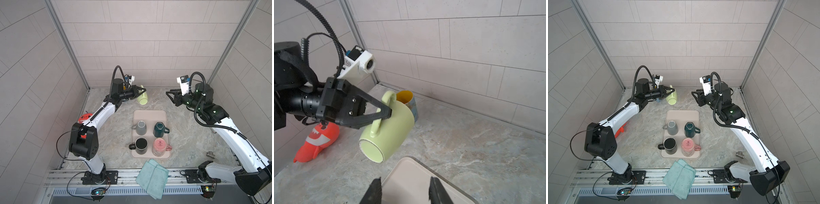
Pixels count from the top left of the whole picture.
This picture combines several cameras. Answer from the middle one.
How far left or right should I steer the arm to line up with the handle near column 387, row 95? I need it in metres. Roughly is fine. 0.03 m to the left
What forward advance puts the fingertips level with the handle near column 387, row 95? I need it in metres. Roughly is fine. 0.18 m
